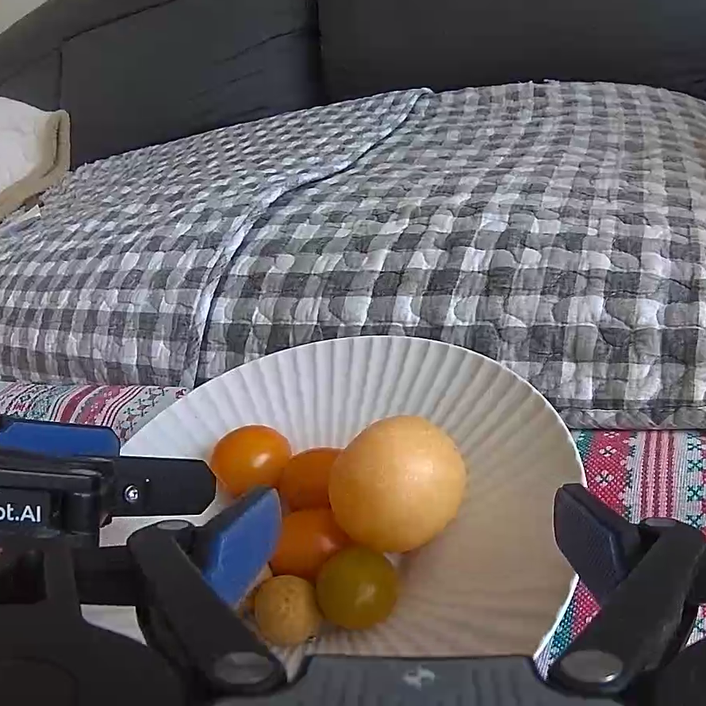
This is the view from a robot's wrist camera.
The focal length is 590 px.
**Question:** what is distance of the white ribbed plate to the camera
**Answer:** 18.0 cm

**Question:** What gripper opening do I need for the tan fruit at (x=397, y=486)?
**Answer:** 4.9 cm

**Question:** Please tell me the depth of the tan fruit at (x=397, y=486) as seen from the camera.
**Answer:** 19.3 cm

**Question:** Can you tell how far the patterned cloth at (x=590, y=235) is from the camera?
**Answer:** 29.5 cm

